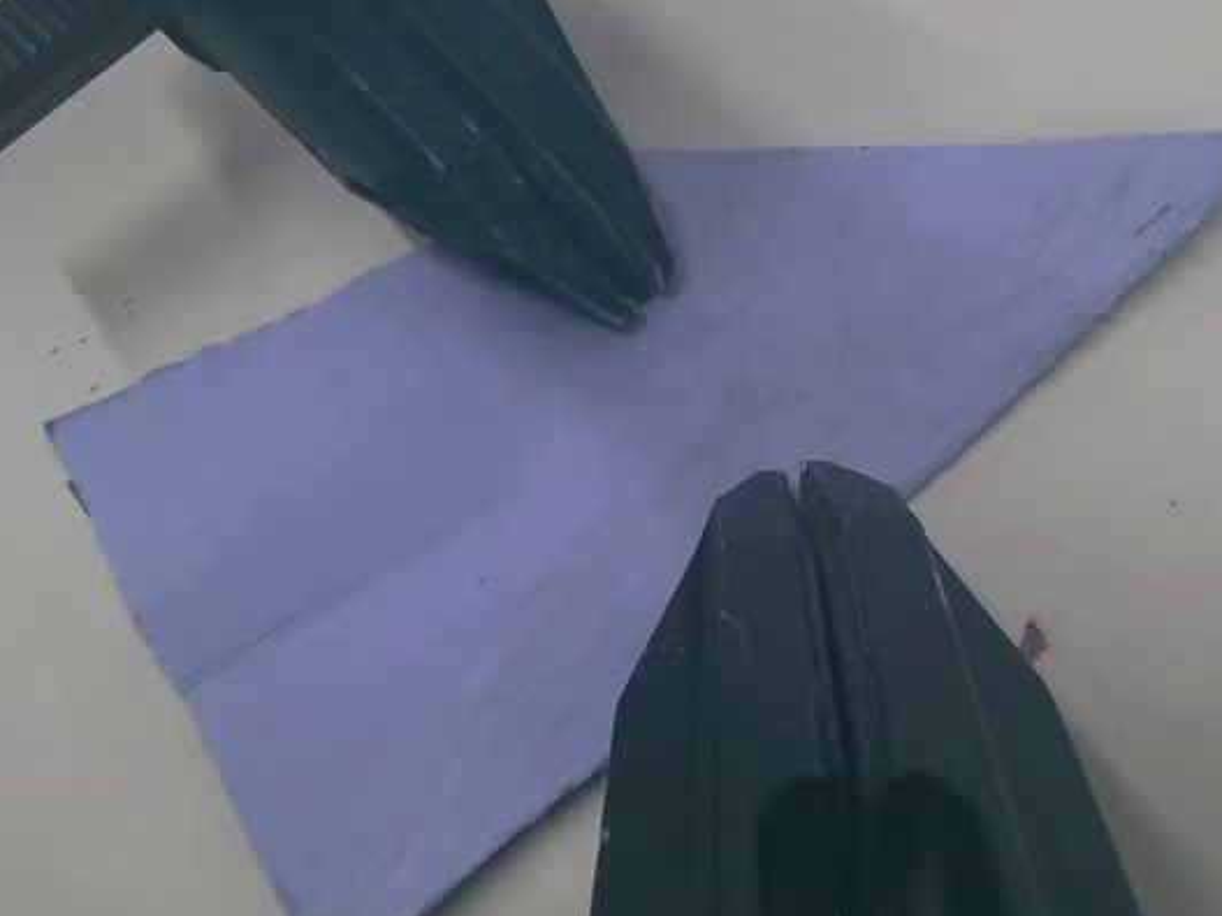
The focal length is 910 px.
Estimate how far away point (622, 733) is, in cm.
6.3
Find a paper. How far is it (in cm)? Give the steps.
Location: (399, 522)
Edge pixels: (189, 702), (1205, 218)
Span in pixels = √((1205 − 189)² + (702 − 218)²) = 1125 px
Actual span ≈ 13.2 cm
Distance = focal length × actual span / span in pixels = 910 × 13.2 / 1125 = 10.7 cm
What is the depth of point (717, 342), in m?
0.114
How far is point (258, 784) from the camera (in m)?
0.094
